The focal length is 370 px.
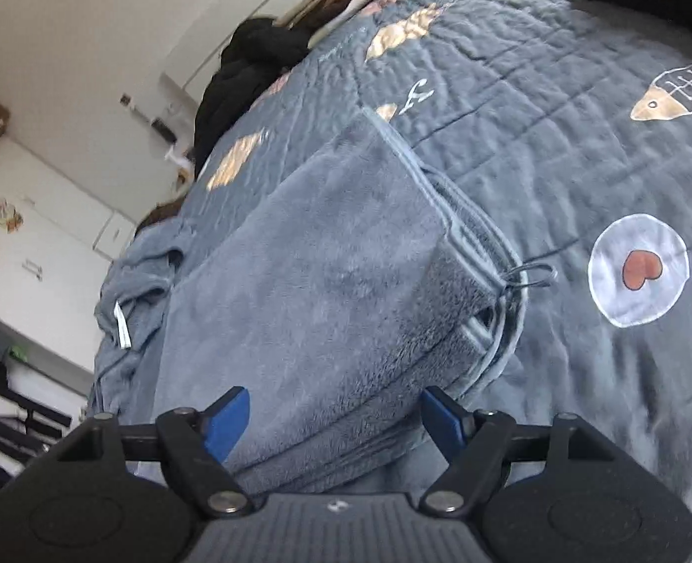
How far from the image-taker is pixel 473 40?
1.378 ft

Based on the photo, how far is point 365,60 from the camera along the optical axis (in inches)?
27.52

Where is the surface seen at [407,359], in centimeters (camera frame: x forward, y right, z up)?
(13.7, 2.3, -2.9)

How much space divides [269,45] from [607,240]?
4.502ft

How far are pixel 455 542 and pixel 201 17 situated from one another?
77.08 inches

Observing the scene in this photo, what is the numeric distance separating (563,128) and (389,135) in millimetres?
142

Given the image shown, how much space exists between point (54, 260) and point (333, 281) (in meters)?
2.298

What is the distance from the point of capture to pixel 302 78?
0.961m

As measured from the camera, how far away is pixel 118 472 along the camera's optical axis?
5.5 centimetres

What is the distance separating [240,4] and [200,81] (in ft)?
1.522

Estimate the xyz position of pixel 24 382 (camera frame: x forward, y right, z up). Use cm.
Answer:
(151.0, -191.0, -56.1)

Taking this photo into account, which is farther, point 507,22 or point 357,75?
point 357,75

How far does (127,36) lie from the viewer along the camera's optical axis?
138.4cm

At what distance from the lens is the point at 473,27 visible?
1.454 ft

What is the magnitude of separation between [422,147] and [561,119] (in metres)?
0.148

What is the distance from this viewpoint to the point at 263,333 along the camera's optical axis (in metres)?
0.253

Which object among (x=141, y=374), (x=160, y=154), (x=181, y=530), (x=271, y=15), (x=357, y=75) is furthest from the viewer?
(x=160, y=154)

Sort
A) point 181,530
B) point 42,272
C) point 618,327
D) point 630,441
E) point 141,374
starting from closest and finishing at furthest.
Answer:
point 181,530 < point 630,441 < point 618,327 < point 141,374 < point 42,272

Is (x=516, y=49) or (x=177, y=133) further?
(x=177, y=133)

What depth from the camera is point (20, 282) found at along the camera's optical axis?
1.464 m

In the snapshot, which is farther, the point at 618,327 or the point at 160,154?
the point at 160,154

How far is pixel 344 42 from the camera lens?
3.023 feet

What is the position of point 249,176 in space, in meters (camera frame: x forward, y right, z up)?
(0.717, -0.195, 0.215)
